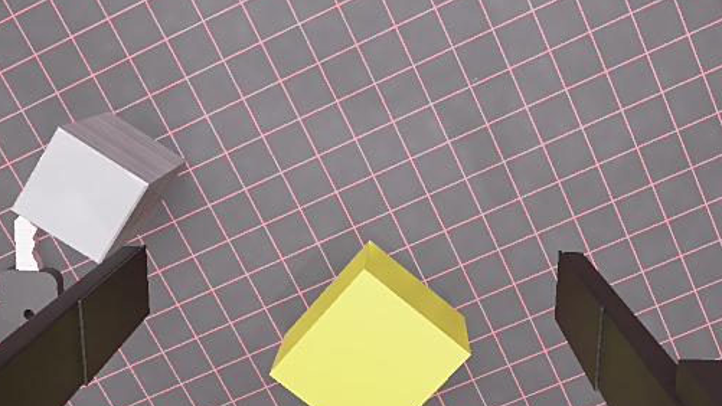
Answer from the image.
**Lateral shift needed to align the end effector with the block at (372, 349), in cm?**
0.4 cm right

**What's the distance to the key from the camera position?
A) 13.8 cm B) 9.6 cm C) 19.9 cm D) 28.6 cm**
C

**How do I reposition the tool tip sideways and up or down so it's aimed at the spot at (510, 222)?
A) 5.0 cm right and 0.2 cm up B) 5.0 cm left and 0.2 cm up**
A

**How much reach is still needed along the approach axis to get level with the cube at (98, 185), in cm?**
1.5 cm

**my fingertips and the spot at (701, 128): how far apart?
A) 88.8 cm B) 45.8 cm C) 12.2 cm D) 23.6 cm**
C

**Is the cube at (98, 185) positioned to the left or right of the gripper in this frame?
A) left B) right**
A

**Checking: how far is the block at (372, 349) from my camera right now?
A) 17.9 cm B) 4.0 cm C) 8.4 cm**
A

